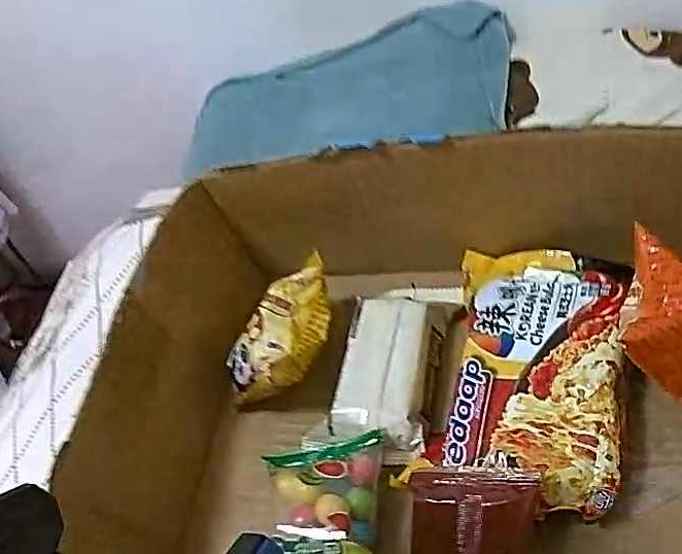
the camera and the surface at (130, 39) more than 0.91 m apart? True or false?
true
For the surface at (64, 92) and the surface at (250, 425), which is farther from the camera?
the surface at (64, 92)
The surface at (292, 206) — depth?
0.471 m
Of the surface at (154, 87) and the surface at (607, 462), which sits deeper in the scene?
the surface at (154, 87)
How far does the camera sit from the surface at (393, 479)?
0.368 m
